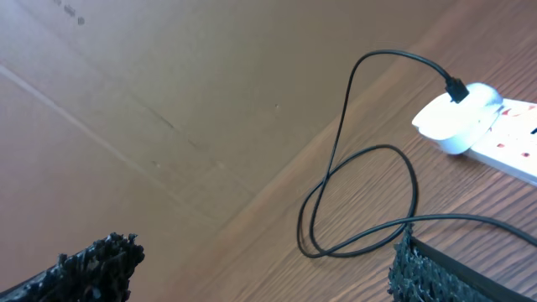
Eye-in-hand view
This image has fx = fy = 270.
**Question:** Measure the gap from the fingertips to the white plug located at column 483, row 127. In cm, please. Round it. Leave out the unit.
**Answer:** 26

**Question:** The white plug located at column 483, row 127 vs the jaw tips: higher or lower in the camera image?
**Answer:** higher

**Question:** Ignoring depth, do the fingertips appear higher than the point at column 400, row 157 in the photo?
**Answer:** no

